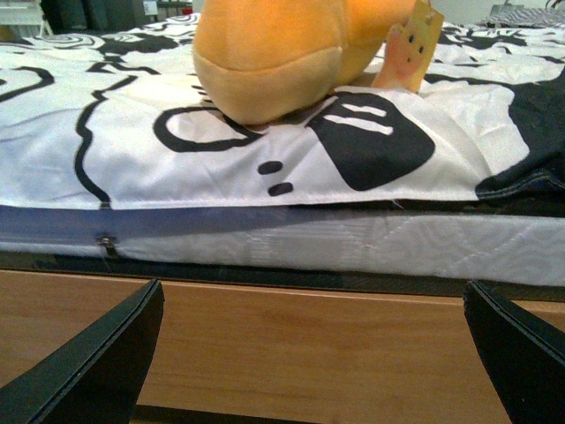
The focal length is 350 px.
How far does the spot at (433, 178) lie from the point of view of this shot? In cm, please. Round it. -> 20 cm
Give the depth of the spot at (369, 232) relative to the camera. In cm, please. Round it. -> 23 cm
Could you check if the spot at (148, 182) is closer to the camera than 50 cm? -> Yes
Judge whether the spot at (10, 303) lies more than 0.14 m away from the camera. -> Yes
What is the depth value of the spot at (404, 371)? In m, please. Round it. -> 0.27 m
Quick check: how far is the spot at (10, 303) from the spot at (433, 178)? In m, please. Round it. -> 0.32 m
